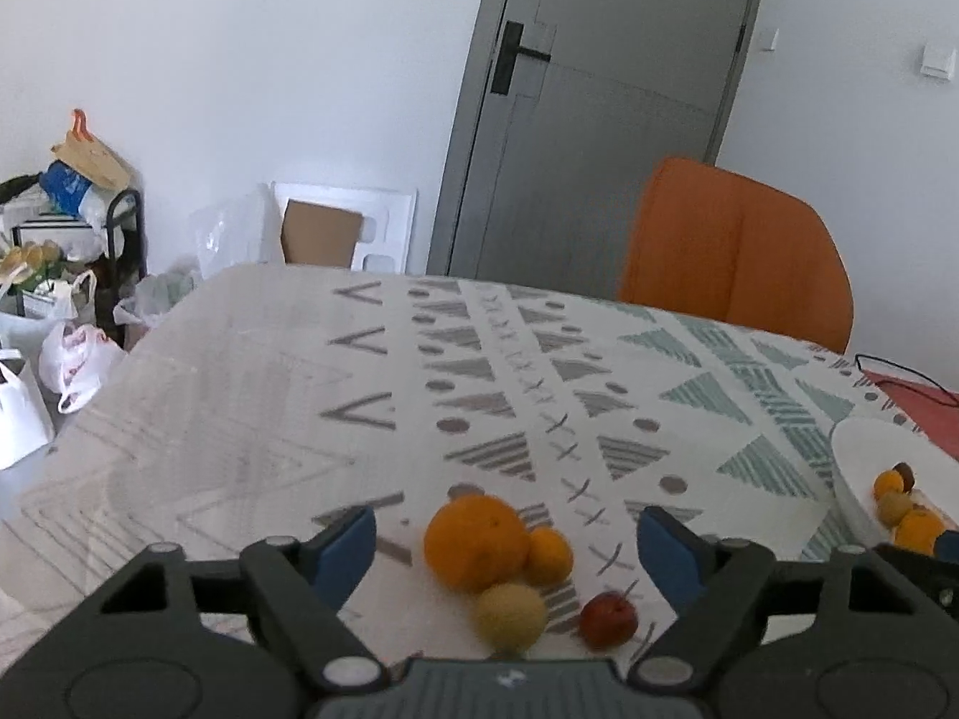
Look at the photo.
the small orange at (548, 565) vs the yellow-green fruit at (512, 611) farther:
the small orange
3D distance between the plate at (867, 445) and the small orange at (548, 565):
29.8 cm
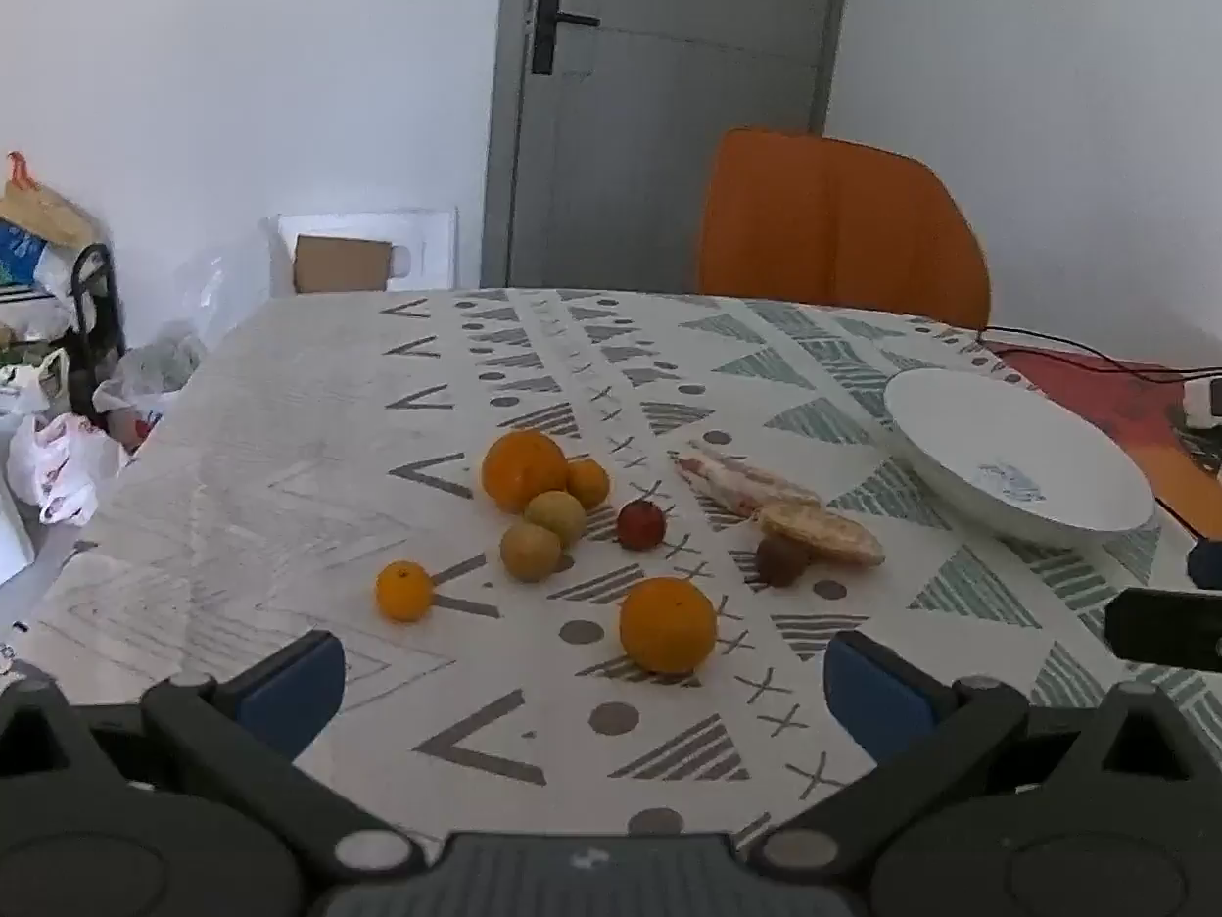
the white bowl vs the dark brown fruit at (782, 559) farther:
the white bowl
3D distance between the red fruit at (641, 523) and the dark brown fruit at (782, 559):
6.8 cm
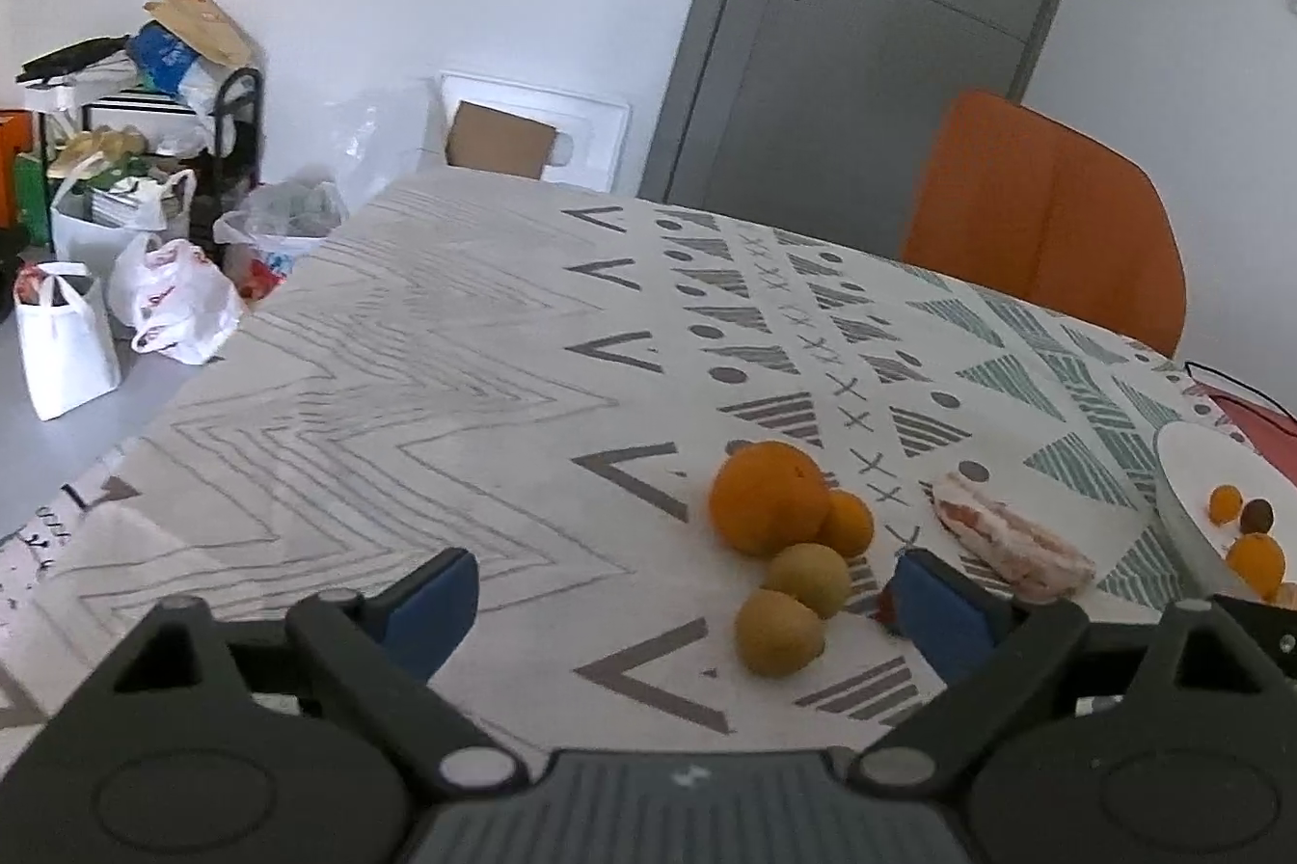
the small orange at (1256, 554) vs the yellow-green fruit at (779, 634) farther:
the small orange
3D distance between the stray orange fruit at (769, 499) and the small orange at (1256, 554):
29.0 cm
